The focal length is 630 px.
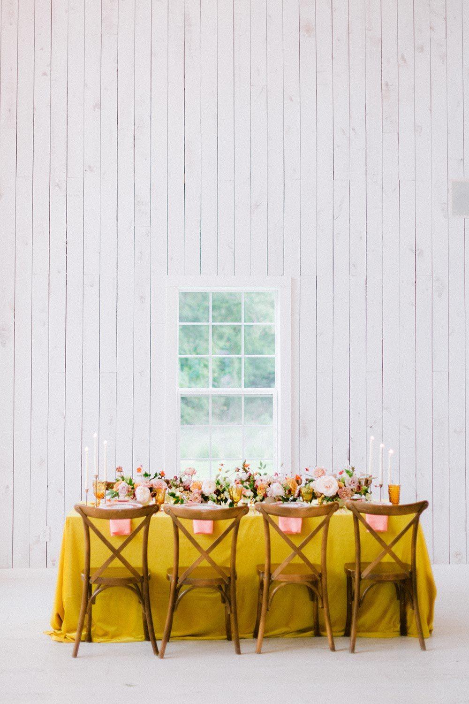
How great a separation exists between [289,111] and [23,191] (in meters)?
2.30

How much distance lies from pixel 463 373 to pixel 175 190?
2857 millimetres

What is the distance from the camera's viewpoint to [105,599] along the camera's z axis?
143 inches

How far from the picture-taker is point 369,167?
5.28m

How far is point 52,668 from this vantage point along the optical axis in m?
3.28

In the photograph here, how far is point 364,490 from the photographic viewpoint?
156 inches

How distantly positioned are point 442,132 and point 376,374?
7.02ft

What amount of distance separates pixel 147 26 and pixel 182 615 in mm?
4523

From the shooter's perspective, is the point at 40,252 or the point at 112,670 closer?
the point at 112,670

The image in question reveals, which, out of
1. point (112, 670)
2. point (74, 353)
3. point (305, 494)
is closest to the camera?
point (112, 670)

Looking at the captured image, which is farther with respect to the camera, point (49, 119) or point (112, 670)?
point (49, 119)

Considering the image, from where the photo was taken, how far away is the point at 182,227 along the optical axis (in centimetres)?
518

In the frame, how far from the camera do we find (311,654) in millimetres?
3467

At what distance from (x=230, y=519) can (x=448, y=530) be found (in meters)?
2.44

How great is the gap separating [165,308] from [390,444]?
86.1 inches

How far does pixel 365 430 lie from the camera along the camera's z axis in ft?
17.1

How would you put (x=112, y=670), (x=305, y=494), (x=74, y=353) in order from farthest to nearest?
(x=74, y=353) > (x=305, y=494) > (x=112, y=670)

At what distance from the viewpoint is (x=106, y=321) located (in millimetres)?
5125

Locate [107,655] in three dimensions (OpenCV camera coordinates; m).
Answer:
(-0.70, 1.67, 3.44)

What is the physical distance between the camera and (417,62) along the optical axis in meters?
5.34

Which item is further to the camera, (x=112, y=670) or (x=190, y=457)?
(x=190, y=457)

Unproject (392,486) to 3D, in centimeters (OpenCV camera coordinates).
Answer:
(100, 86, 397)

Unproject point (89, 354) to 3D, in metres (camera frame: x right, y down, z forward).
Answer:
(-1.18, 0.02, 5.11)
